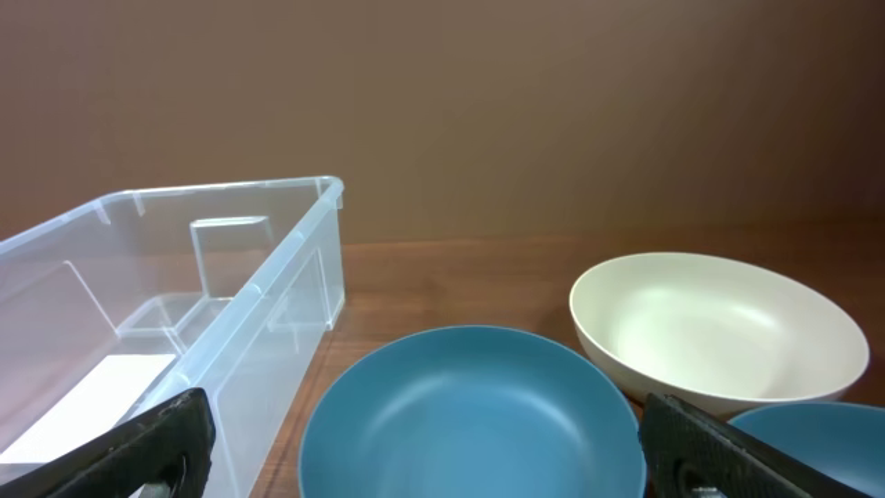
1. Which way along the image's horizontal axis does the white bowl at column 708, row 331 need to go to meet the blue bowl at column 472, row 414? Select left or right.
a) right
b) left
b)
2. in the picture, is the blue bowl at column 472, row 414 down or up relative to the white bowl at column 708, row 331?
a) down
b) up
a)
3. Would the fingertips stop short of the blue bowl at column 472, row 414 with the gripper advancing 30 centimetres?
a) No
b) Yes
a)
